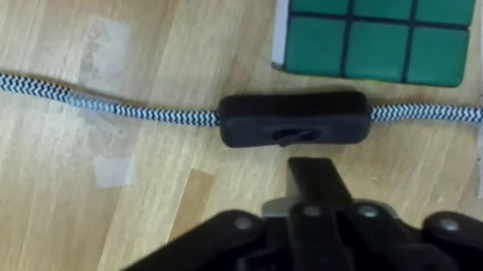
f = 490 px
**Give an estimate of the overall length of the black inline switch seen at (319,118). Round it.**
Judging from the image, the black inline switch seen at (319,118) is about 6 cm long.

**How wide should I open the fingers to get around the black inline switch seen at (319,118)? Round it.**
The black inline switch seen at (319,118) measures 2 cm across.

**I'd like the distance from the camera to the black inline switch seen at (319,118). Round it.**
In camera coordinates, the black inline switch seen at (319,118) has a depth of 18 cm.

